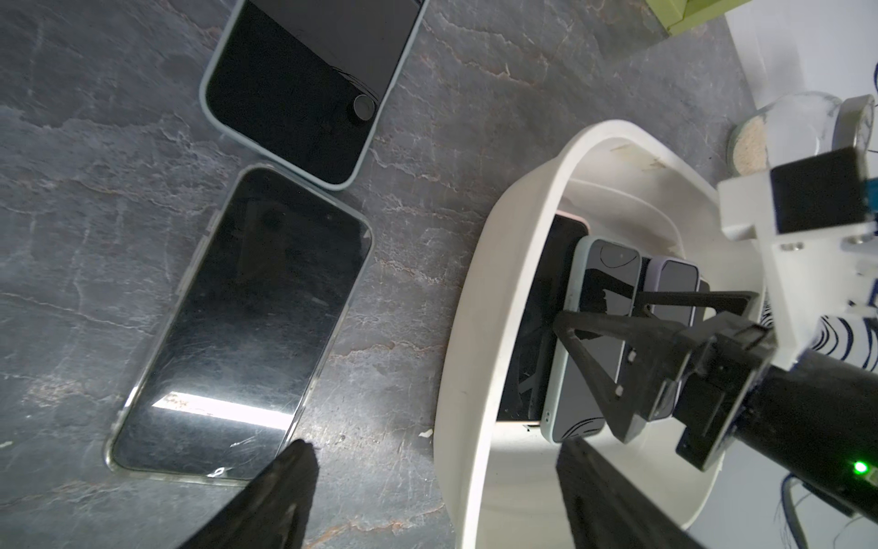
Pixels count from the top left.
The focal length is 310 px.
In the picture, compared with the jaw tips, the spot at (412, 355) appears higher.
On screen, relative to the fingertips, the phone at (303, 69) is higher.
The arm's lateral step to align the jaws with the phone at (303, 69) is 66 mm left.
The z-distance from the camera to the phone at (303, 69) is 153 mm.
